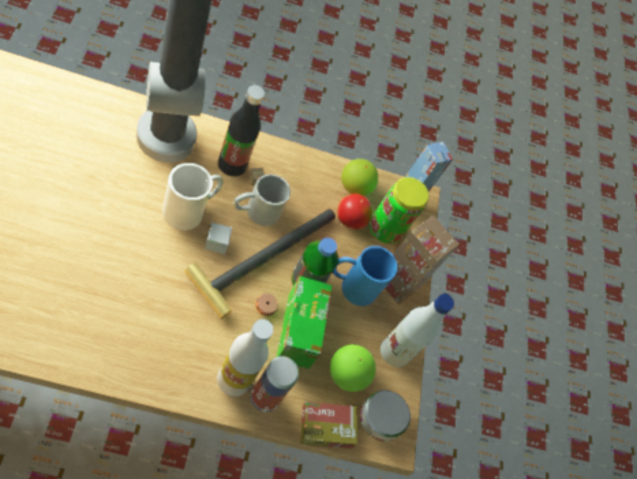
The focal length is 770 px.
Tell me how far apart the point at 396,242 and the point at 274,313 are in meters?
0.305

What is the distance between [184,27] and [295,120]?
150.5cm

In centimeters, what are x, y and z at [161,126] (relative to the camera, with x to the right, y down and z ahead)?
(-29.5, -21.3, 145.8)

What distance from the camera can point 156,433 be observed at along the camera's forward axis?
2.110 m

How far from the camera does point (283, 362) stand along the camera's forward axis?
124.3cm

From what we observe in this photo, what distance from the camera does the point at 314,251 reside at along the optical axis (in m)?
1.377

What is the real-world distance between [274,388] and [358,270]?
0.290m

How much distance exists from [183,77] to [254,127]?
0.160 metres

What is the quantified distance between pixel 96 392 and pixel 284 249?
1.407ft

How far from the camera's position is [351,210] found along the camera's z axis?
1.514 meters

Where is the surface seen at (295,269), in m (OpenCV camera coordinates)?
(-0.043, 0.056, 1.448)

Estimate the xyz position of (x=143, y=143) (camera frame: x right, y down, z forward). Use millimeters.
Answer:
(-336, -184, 1489)

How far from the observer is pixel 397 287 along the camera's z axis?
1.484 m

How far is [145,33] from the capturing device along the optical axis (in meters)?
2.763

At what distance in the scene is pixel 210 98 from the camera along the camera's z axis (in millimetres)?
2704

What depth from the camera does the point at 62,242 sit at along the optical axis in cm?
138.0

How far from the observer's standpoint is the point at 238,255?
1.465 meters
